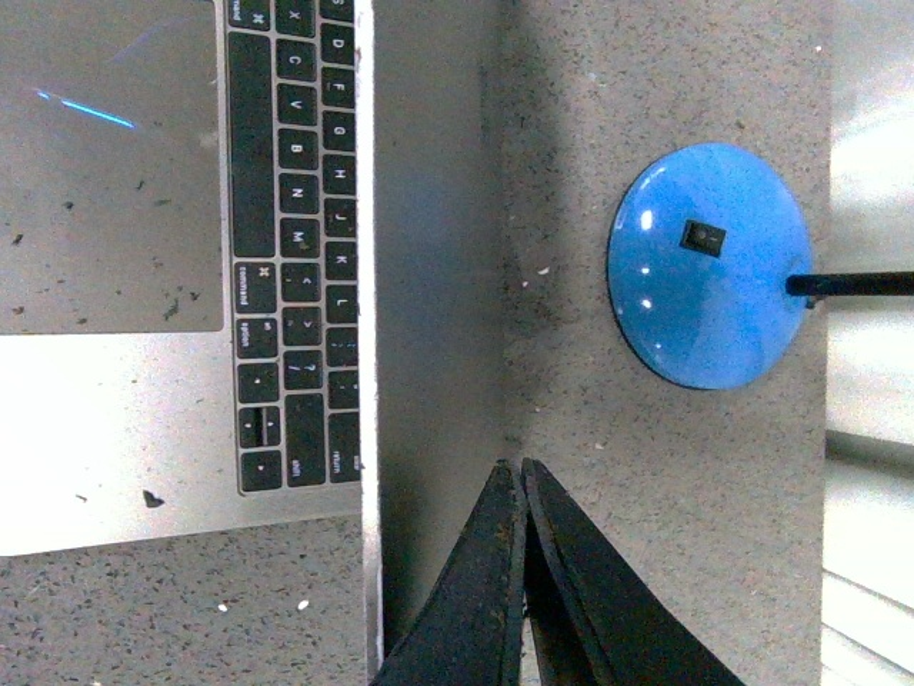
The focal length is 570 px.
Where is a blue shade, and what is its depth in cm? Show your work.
Location: (709, 320)
Opposite edges: (710, 143), (710, 388)
Apparent size = 388 - 143 = 245 px
Real size: about 13.8 cm
Distance from the camera = focal length * real size / apparent size = 570 * 13.8 / 245 = 32.1 cm
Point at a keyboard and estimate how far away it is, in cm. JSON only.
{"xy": [290, 49], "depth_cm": 24.4}
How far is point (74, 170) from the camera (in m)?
0.221
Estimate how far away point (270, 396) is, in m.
0.245
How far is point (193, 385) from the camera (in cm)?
23.6
